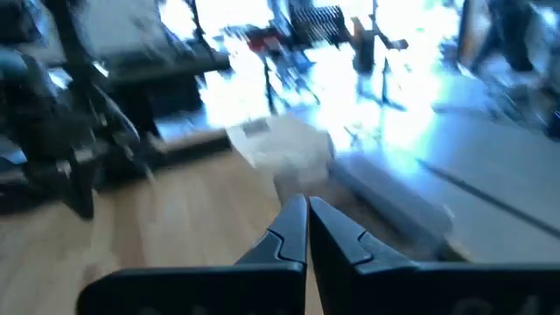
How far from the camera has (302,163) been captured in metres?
0.47

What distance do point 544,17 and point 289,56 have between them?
8.826 feet

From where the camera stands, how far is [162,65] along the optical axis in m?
0.93

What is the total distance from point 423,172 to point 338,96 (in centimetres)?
186.0

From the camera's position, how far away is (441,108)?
2948mm

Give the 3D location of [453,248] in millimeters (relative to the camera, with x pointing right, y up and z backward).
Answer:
(195, -104, -326)

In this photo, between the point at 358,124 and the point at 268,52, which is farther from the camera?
the point at 358,124

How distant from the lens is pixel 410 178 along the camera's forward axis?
6.388ft

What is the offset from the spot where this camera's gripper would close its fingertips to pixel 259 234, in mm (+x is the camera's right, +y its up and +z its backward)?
(-47, -93, -301)

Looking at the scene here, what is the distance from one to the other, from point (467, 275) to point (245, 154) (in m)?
0.48

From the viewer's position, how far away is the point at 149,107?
0.96 metres

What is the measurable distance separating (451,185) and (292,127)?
5.438ft

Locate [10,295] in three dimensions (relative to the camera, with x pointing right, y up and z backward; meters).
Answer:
(-0.347, -0.174, -0.357)

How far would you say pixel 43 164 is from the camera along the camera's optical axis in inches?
12.61

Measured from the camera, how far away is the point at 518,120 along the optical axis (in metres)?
2.53

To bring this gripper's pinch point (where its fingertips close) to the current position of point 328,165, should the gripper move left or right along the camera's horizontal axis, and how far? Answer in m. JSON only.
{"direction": "right", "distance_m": 0.063}

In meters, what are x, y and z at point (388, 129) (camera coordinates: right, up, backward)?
(0.970, 0.262, -2.645)

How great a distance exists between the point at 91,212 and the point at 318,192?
320mm

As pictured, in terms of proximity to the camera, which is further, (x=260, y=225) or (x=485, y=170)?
(x=485, y=170)

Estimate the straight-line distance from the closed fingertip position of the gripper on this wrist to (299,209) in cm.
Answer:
2.1

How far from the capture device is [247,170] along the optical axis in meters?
0.57

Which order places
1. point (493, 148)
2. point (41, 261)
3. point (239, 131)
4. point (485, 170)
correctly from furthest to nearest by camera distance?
point (493, 148)
point (485, 170)
point (239, 131)
point (41, 261)

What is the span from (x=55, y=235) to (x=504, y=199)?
2.06 meters

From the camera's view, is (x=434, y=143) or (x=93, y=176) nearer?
(x=93, y=176)

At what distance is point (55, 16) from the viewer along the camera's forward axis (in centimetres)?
48.3

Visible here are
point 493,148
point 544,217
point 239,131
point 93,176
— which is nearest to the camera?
point 93,176

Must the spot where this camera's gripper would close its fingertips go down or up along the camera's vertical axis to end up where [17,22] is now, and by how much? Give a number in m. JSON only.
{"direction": "up", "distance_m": 0.167}
